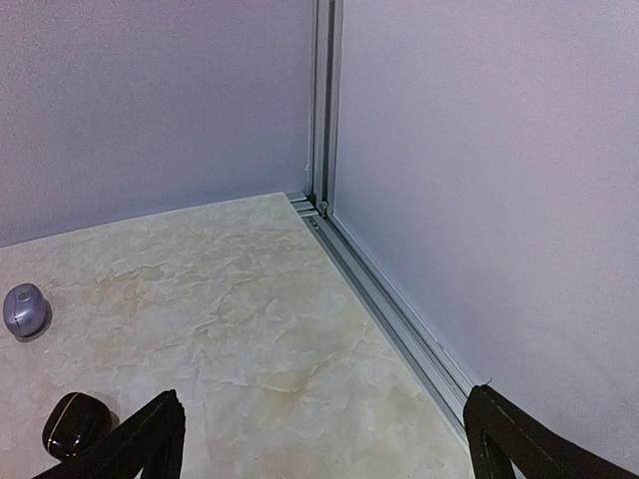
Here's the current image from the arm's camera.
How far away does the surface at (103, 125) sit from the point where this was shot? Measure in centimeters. ~35.3 cm
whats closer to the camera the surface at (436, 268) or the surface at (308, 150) the surface at (436, 268)
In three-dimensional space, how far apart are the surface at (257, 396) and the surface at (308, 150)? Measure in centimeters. ~36.2 cm
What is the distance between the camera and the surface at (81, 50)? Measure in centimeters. ~29.4 cm
